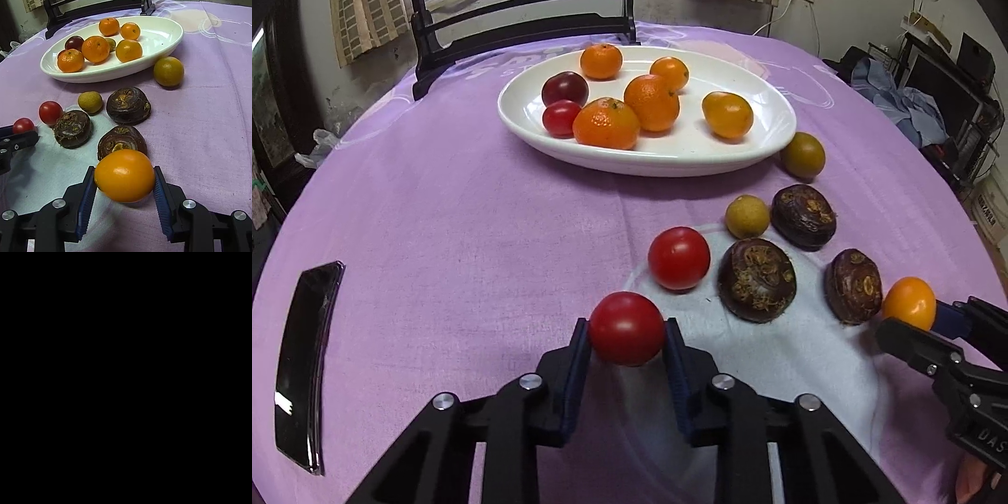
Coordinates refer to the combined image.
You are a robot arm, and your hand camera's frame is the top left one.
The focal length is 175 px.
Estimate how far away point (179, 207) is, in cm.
7.5
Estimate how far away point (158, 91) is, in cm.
20.7
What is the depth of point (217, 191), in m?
0.116
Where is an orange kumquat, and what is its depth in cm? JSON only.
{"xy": [125, 175], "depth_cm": 10.0}
